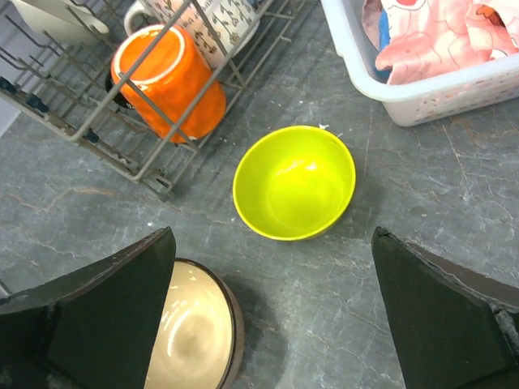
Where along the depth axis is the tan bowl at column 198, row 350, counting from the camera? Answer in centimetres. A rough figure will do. 32
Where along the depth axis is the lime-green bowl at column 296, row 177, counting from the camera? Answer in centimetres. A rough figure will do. 36
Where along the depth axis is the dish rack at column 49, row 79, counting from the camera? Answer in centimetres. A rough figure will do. 57
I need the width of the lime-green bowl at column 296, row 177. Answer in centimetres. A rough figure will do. 11
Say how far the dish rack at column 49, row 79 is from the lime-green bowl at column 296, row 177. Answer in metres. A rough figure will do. 0.47
